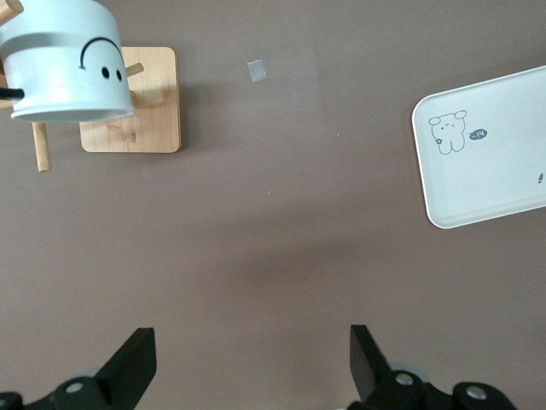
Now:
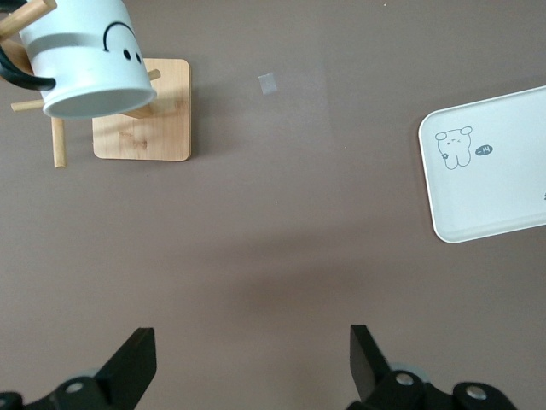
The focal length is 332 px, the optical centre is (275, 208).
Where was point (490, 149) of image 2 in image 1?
[484, 133]
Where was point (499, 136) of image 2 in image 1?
[494, 119]
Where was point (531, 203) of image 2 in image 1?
[524, 187]
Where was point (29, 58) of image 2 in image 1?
[2, 60]
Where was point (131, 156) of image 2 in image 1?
[121, 149]
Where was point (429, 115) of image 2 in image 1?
[422, 100]
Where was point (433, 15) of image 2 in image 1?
out of view
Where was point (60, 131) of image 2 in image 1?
[42, 135]
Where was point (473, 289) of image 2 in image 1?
[465, 272]
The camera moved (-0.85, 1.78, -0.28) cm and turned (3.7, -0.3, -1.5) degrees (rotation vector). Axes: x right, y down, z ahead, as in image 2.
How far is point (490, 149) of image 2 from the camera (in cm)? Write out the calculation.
Same point in image 1: (484, 133)
Lens distortion: small
With the camera's turn undone = (484, 133) rotated by (-3.7, 0.3, 1.5) degrees = (486, 160)
Disparity in y = 160 − 149 = 11 px
Pixels from centre = 160 − 208 = -48 px
Depth = (focal length × move down − pixels from centre × move ahead) / disparity = (332 × 1.78 − (-48) × (-0.28)) / 11 = (590.96 − 13.44) / 11 = 577.52 / 11 = 52.5 cm
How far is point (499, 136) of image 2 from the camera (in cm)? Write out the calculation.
Same point in image 1: (494, 119)
Lens distortion: small
With the camera's turn undone = (494, 119) rotated by (-3.7, 0.3, 1.5) degrees = (495, 147)
Disparity in y = 147 − 136 = 11 px
Pixels from centre = 147 − 208 = -61 px
Depth = (focal length × move down − pixels from centre × move ahead) / disparity = (332 × 1.78 − (-61) × (-0.28)) / 11 = (590.96 − 17.08) / 11 = 573.88 / 11 = 52.2 cm
